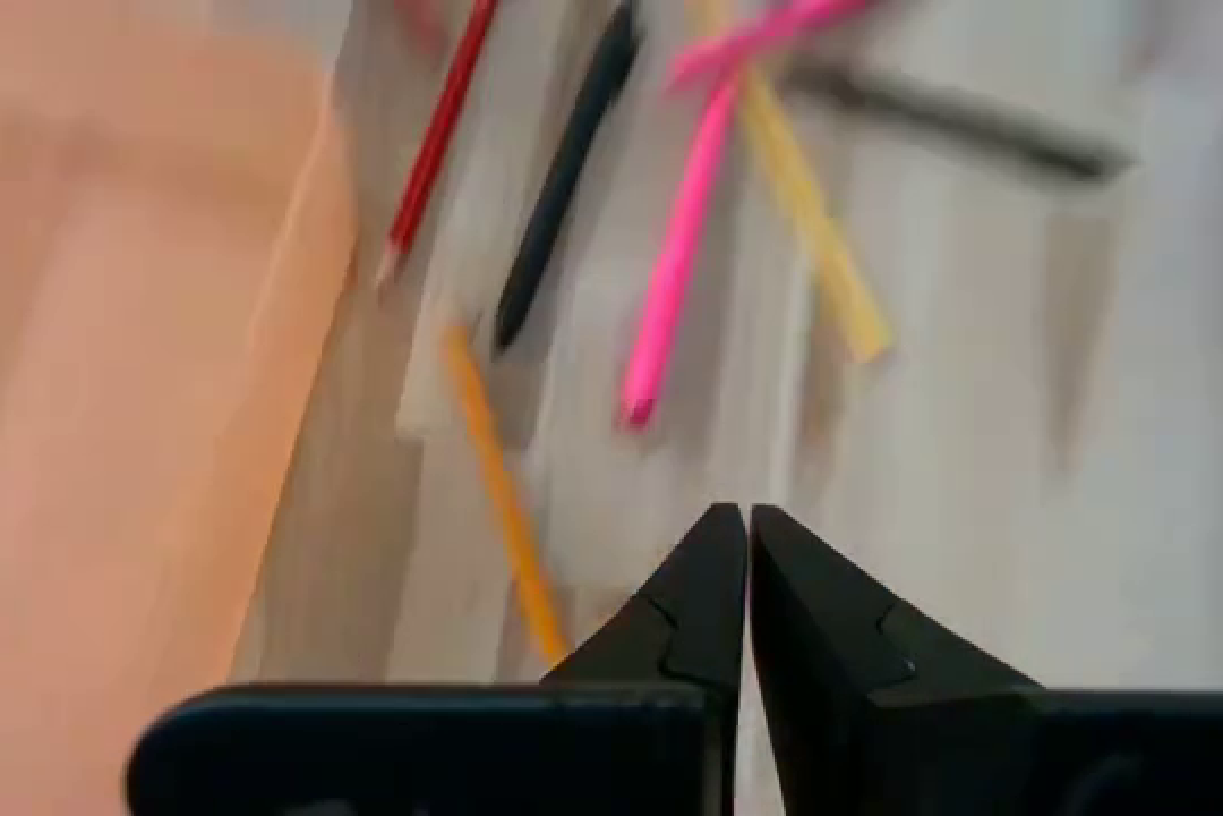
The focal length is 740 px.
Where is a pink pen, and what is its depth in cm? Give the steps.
Pixel: (707, 155)
Endpoints: (631, 424), (724, 80)
Size in the image = √((724 − 631)² + (424 − 80)²) = 356 px
Physical size ≈ 13.4 cm
Depth = focal length × physical size ÷ size in the image = 740 × 13.4 ÷ 356 = 27.9 cm
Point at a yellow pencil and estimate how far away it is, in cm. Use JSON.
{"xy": [777, 148], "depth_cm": 27.5}
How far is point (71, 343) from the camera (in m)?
0.221
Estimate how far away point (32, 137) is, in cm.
22.6
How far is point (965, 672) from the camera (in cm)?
6.0
